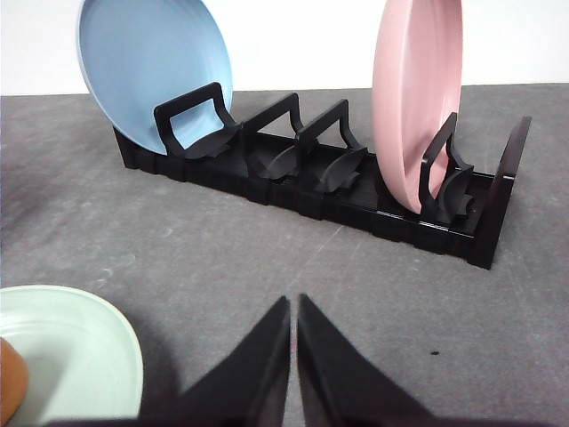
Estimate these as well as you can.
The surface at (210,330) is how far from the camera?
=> I'd say 269 millimeters.
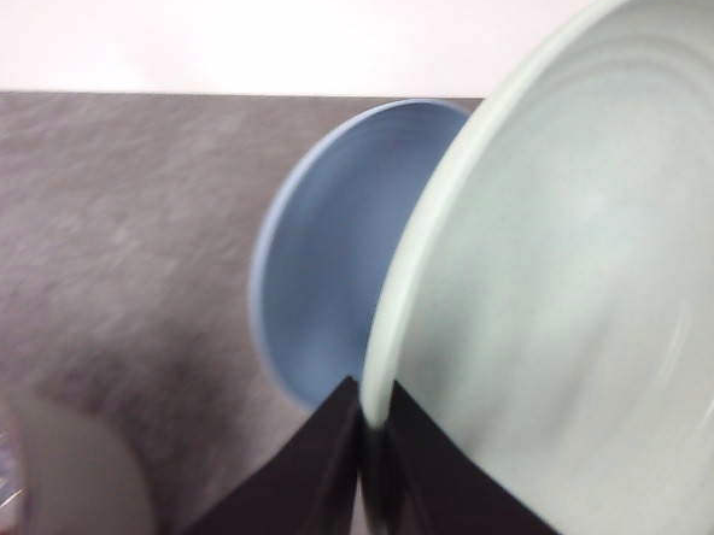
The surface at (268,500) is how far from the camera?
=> I'd say 76 millimeters.
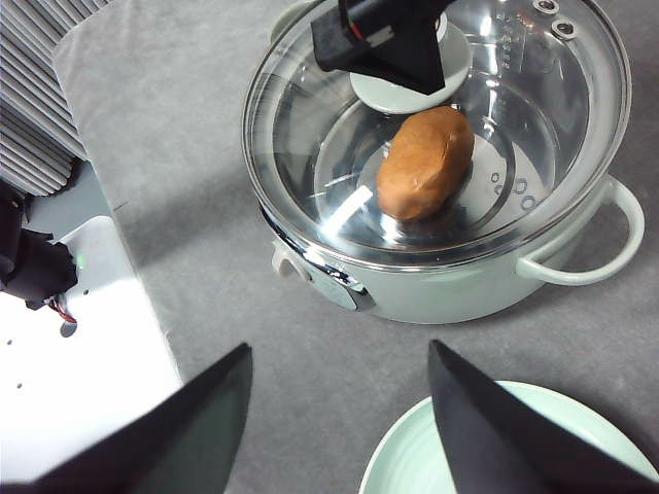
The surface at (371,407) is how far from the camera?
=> I'd say 366 millimeters.
